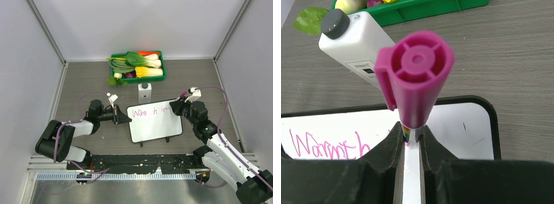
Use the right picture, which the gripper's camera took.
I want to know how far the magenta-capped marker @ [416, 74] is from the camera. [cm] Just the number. 5
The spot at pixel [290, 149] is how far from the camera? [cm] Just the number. 28
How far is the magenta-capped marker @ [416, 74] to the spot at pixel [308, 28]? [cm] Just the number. 46
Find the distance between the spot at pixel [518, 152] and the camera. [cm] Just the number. 26
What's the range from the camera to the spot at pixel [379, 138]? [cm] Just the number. 21
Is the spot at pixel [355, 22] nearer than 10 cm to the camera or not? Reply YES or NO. NO.
